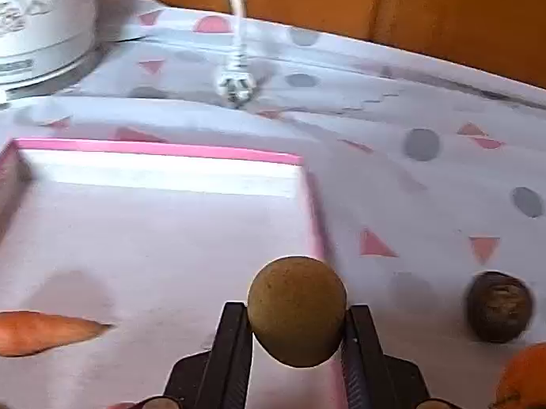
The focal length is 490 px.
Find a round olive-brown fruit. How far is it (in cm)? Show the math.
Location: (297, 312)
Edges: (297, 255), (297, 368)
Apparent span = 368 − 255 = 113 px
Actual span ≈ 2.7 cm
Distance = focal length × actual span ÷ apparent span = 490 × 2.7 ÷ 113 = 11.7 cm
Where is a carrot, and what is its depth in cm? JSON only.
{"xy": [36, 331], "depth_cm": 18.3}
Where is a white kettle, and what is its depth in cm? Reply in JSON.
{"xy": [12, 3], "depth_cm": 31.0}
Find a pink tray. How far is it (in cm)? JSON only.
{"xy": [154, 149], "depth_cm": 28.1}
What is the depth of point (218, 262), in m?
0.253
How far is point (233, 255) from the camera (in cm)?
25.8
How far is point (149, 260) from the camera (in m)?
0.246
